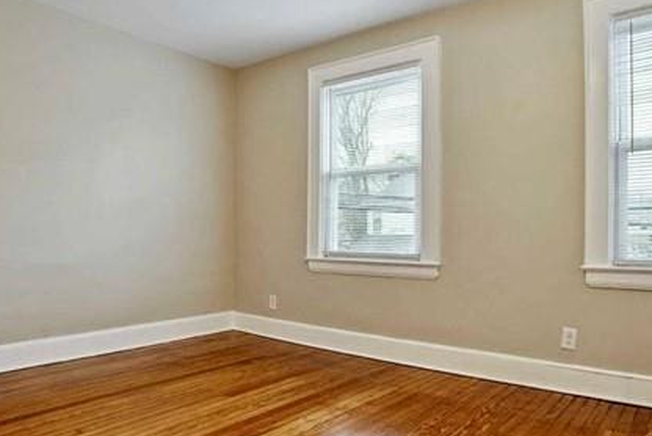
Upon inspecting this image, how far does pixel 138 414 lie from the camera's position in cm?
252

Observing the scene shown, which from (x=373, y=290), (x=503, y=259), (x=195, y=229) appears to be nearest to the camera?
(x=503, y=259)

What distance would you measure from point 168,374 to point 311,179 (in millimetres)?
1929

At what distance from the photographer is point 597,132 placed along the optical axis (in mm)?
2825

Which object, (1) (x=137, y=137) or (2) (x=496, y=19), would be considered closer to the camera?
(2) (x=496, y=19)

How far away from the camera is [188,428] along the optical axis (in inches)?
91.8

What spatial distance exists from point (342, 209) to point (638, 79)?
2.24m

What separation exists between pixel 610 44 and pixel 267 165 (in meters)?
2.87

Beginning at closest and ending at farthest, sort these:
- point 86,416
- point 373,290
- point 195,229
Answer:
point 86,416 < point 373,290 < point 195,229

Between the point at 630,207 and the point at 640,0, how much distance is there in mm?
1149

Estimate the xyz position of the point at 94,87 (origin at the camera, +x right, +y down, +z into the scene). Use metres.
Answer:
(-1.76, -0.99, 3.79)

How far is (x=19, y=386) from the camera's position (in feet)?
9.67

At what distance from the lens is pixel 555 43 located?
3.02 metres

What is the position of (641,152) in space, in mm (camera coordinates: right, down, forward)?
(1769, -363, 2739)

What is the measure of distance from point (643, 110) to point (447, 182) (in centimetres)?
121

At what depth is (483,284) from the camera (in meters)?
3.25

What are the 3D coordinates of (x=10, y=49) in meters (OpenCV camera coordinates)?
(-2.11, -1.12, 3.34)

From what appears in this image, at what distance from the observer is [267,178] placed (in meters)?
4.61

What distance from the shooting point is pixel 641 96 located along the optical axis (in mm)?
2738

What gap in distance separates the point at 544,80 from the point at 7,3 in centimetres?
353

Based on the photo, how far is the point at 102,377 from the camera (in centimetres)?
317

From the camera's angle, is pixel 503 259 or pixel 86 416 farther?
pixel 503 259

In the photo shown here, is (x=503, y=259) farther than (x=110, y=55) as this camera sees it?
No
